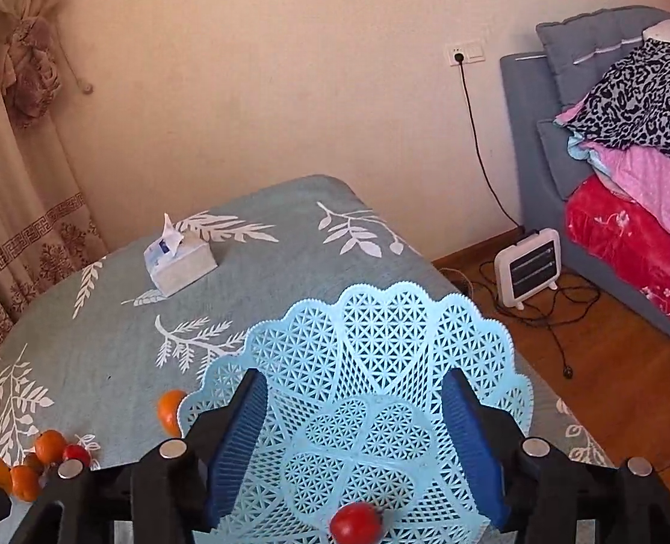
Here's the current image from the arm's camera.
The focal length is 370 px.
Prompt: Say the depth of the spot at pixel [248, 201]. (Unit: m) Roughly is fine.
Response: About 0.68 meters

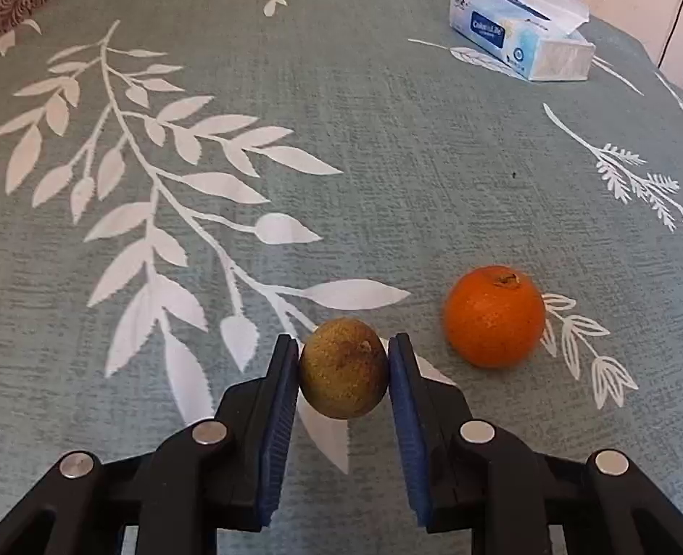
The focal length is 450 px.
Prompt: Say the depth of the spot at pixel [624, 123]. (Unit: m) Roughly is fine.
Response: About 0.32 meters

